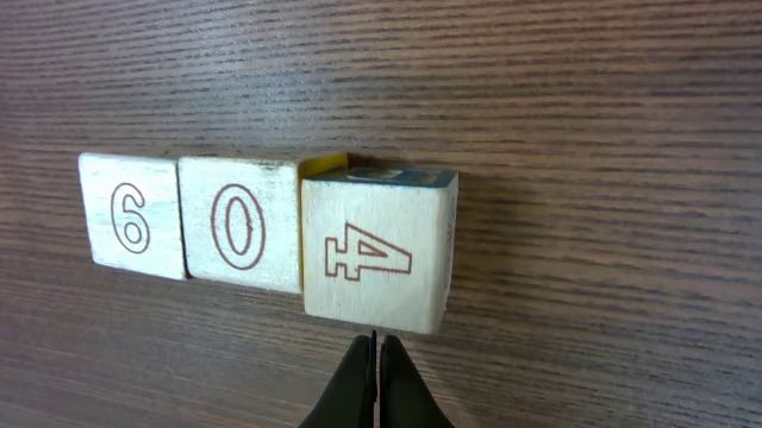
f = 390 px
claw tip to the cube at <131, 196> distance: 7.0 cm
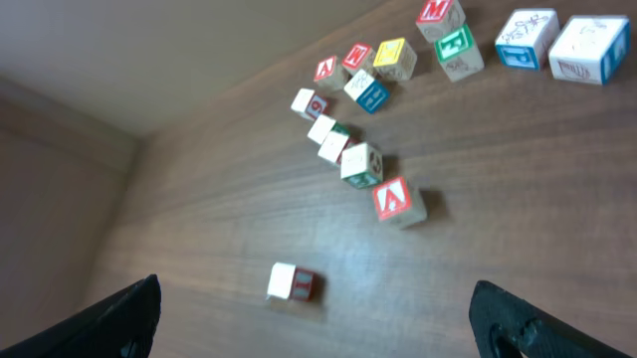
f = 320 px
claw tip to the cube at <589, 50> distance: 23.7 cm
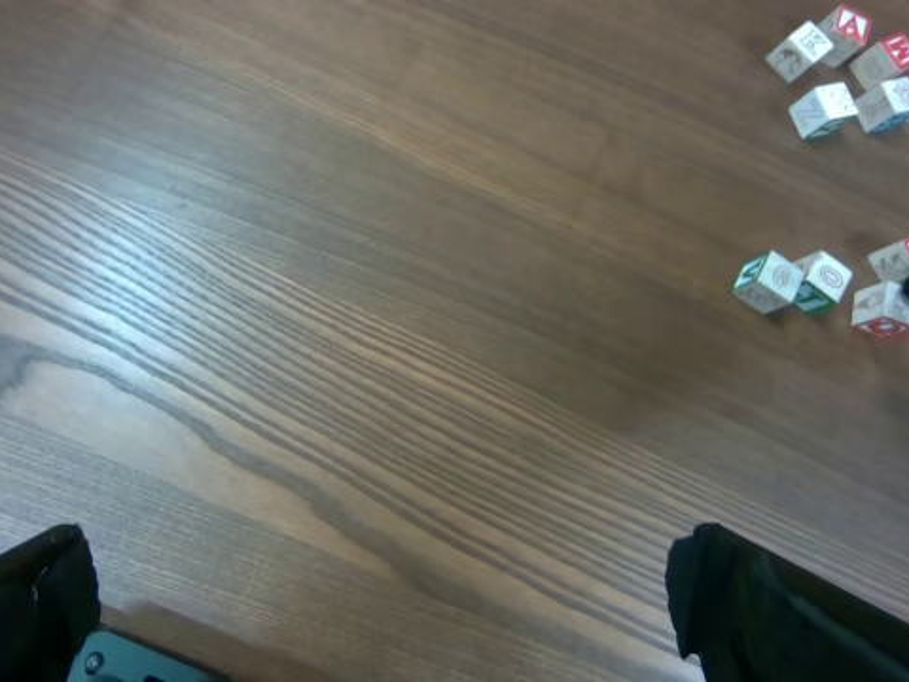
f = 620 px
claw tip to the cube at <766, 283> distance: 44.0 cm
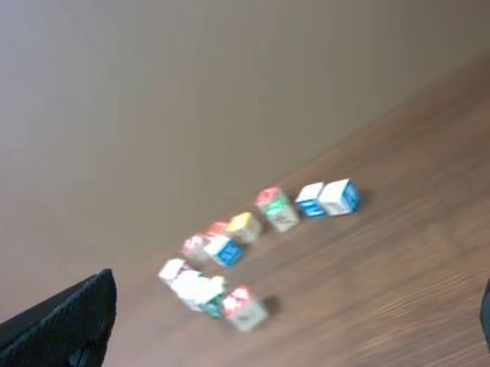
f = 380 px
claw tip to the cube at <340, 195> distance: 34.8 cm
